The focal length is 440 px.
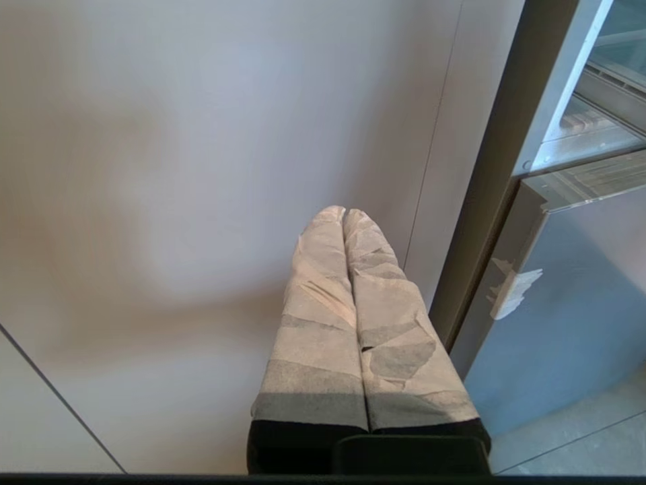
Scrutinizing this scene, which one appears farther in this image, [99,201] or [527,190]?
[527,190]

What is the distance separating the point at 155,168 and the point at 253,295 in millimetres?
212

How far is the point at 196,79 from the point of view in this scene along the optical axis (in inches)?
12.71

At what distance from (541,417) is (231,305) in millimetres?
999

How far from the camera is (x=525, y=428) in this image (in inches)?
44.59

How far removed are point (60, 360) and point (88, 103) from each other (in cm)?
30.5

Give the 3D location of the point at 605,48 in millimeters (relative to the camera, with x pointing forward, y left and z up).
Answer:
(515, -320, 220)

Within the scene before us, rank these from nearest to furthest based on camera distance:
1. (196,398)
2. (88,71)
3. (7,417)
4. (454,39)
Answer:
1. (88,71)
2. (454,39)
3. (7,417)
4. (196,398)

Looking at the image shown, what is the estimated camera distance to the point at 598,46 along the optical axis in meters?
0.511

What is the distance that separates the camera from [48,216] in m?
0.347

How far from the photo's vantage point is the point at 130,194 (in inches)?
14.33

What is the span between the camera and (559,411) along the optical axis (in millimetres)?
1169

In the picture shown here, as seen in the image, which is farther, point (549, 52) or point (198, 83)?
point (549, 52)

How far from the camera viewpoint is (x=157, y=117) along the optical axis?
1.082 feet

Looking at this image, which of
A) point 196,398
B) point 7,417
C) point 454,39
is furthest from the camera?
point 196,398

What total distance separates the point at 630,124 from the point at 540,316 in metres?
0.308

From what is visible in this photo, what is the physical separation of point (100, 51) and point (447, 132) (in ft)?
1.078

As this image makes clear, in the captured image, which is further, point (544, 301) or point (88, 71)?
point (544, 301)

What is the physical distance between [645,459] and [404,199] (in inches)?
42.40

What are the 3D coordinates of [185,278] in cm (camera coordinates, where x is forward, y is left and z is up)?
(45.7, 14.7, -3.8)

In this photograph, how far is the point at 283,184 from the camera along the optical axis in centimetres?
42.4

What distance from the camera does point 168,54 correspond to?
0.303 metres

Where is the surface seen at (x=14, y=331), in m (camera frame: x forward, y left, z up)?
(0.414, 0.303, -0.087)
